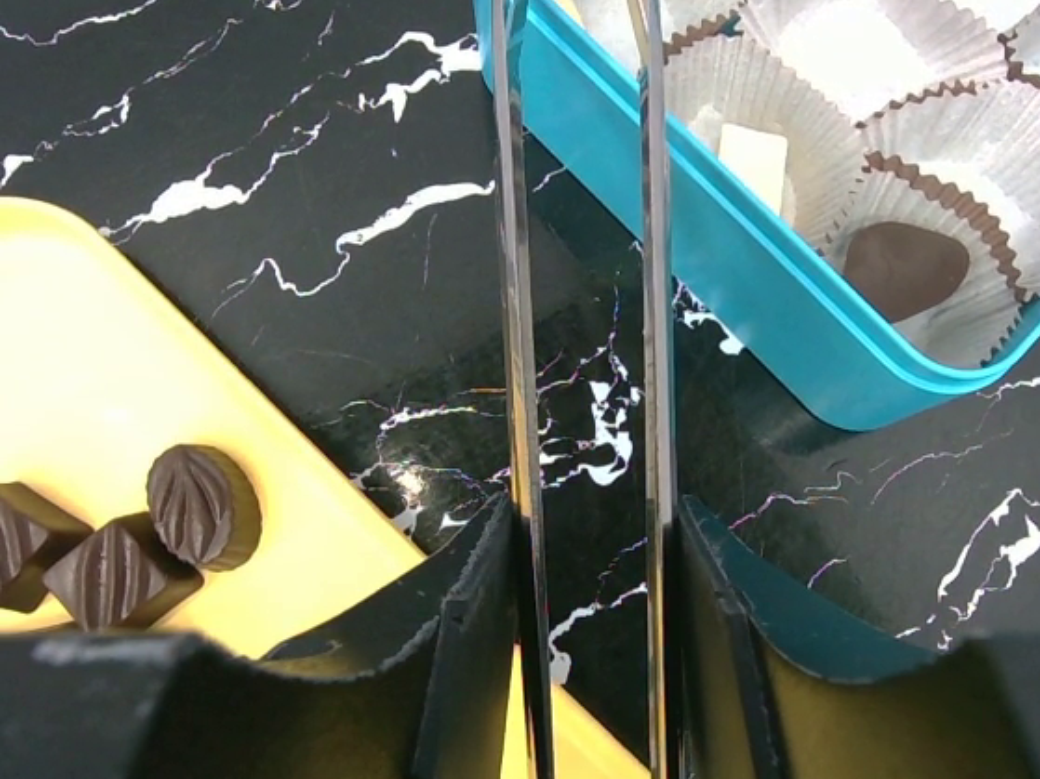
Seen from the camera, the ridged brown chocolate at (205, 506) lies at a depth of 18.8 centimetres.
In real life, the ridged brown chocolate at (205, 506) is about 3.4 centimetres long.
